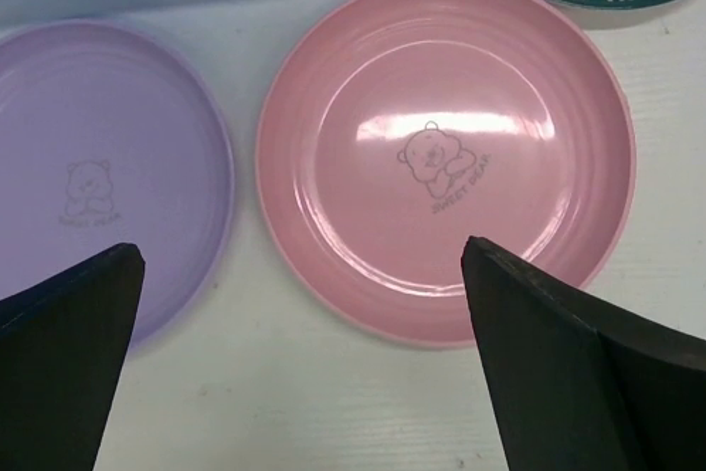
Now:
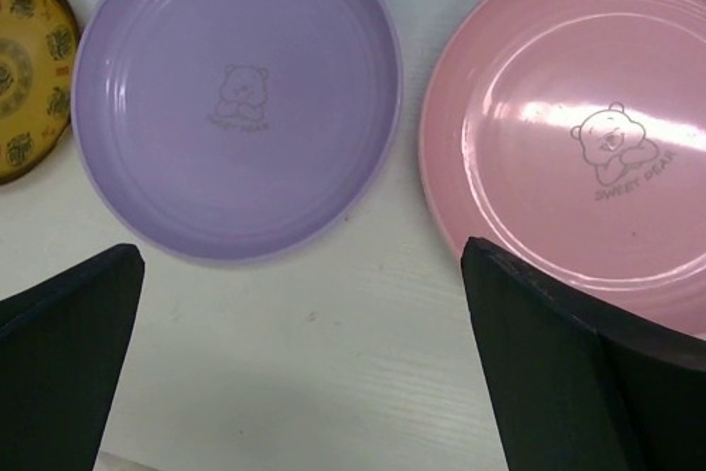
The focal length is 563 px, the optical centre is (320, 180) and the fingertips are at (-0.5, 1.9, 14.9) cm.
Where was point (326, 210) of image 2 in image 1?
[190, 283]
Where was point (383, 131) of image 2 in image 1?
[226, 195]
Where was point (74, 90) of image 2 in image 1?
out of view
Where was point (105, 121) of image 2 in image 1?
out of view
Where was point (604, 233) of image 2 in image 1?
[448, 242]
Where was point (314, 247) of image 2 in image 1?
[188, 321]
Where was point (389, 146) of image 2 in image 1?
[233, 208]
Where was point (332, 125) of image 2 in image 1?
[179, 200]
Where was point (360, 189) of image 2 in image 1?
[216, 255]
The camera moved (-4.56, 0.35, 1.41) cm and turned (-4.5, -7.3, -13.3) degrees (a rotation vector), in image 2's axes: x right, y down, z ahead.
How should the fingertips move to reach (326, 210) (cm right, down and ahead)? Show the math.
Same point in image 1: (190, 283)
Lens distortion: small
Without the rotation = (190, 283) rotated by (4.5, 7.3, 13.3) degrees = (250, 213)
Disparity in x = 250 − 326 = -76 px
Pixels from centre = 250 − 320 = -70 px
Depth = (focal length × move right − pixels from centre × move ahead) / disparity = (563 × (-4.56) − (-70) × 1.41) / (-76) = (-2567.28 − (-98.7)) / (-76) = -2468.58 / (-76) = 32.5 cm
Right of the camera = (x − centre x) × depth / focal length = (326 − 320) × 32.5 / 563 = 0.3 cm
Down from the camera = (y − centre y) × depth / focal length = (210 − 180) × 32.5 / 563 = 1.7 cm
From the fingertips = (right, down, depth) − fingertips = (0.3, 1.7, 32.5) − (-0.5, 1.9, 14.9) = (0.8, -0.2, 17.6) cm
Between the fingers? no
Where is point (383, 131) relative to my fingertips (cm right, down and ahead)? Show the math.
Same point in image 1: (226, 195)
Lens distortion: small
Without the rotation = (226, 195) rotated by (4.5, 7.3, 13.3) degrees = (302, 138)
Disparity in x = 302 − 383 = -81 px
Pixels from centre = 302 − 320 = -18 px
Depth = (focal length × move right − pixels from centre × move ahead) / disparity = (563 × (-4.56) − (-18) × 1.41) / (-81) = (-2567.28 − (-25.38)) / (-81) = -2541.9 / (-81) = 31.4 cm
Right of the camera = (x − centre x) × depth / focal length = (383 − 320) × 31.4 / 563 = 3.5 cm
Down from the camera = (y − centre y) × depth / focal length = (131 − 180) × 31.4 / 563 = -2.7 cm
From the fingertips = (right, down, depth) − fingertips = (3.5, -2.7, 31.4) − (-0.5, 1.9, 14.9) = (4.0, -4.6, 16.5) cm
Between the fingers? no
